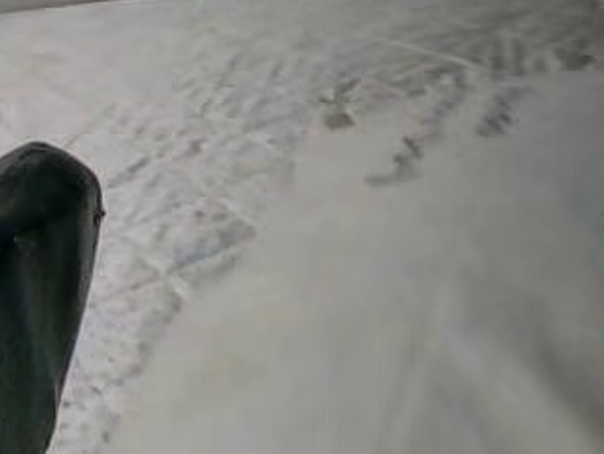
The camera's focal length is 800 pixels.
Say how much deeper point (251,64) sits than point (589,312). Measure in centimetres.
77.5 centimetres.
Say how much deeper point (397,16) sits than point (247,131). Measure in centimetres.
23.7 centimetres.
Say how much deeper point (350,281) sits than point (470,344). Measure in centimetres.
5.1 centimetres.
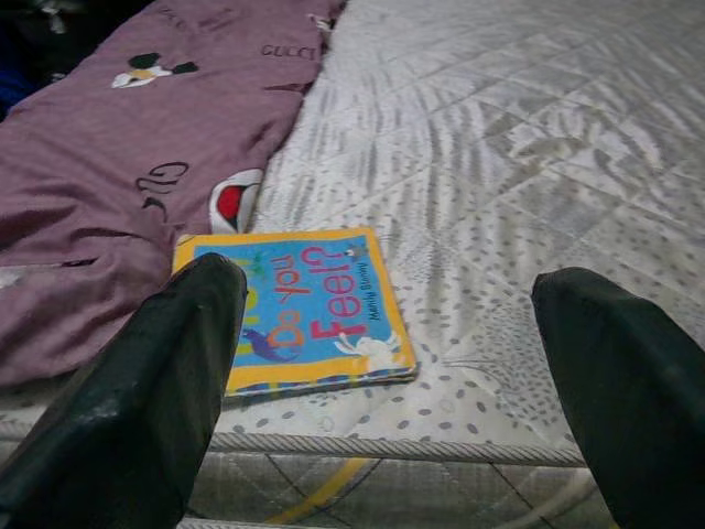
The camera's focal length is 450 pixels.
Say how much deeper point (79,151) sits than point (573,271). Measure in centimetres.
44.1 centimetres.
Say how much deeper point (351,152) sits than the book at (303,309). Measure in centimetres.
19.8 centimetres.
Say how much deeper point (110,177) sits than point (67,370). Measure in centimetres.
17.5 centimetres.
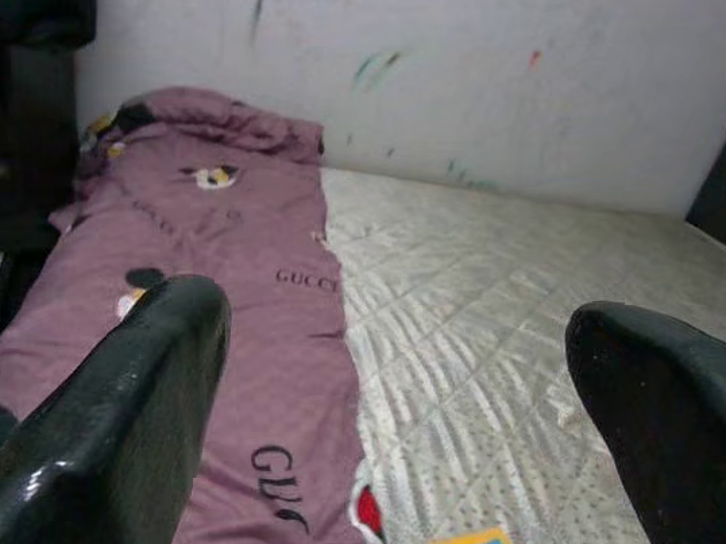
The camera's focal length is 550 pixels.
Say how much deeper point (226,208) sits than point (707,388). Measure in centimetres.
99.5 centimetres.
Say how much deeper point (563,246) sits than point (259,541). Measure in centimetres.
93.5 centimetres.
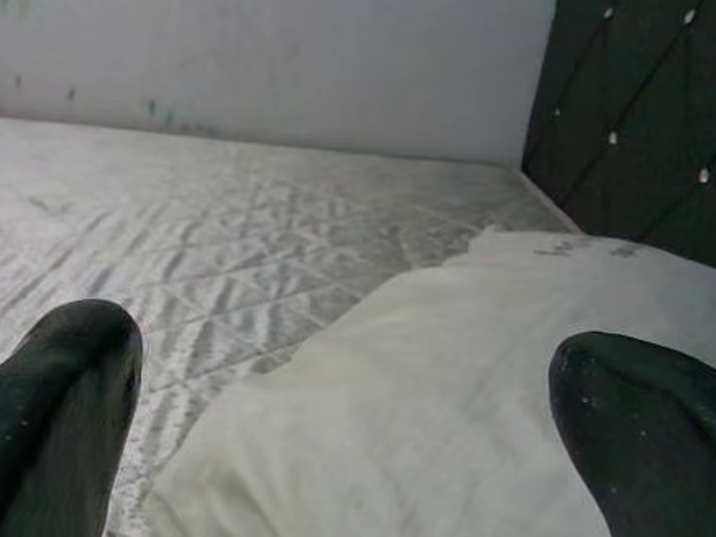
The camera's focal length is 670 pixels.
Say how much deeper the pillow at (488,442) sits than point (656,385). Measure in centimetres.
26.8 centimetres.
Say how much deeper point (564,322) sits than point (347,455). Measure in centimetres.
9.6 centimetres.
